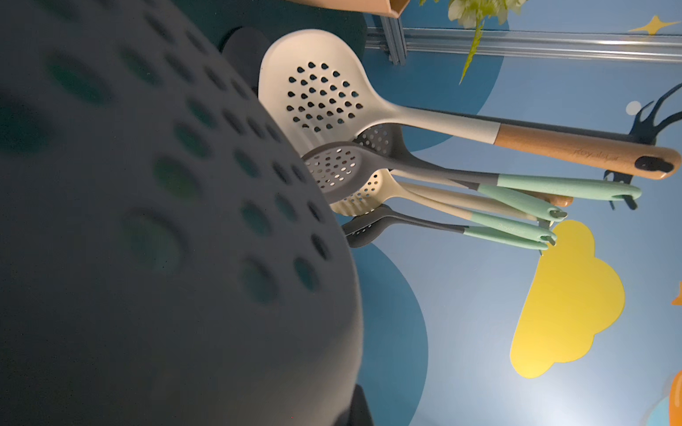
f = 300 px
Q1. Range to point (613,216)? Measure in millimeters. No need to be exact.
A1. Depth: 637 millimeters.

Q2. Work out which of point (610,149) and point (576,248) is closer to the camera.
A2. That would be point (610,149).

Q3. Find the distance between point (505,336) and point (505,390). Measure in millimeters. No need to be exact.
A3. Close to 126 millimeters.

Q4. Could you estimate how far point (505,336) is from the camera? Measure in millimeters. No need to be exact.
A4. About 712 millimeters from the camera.

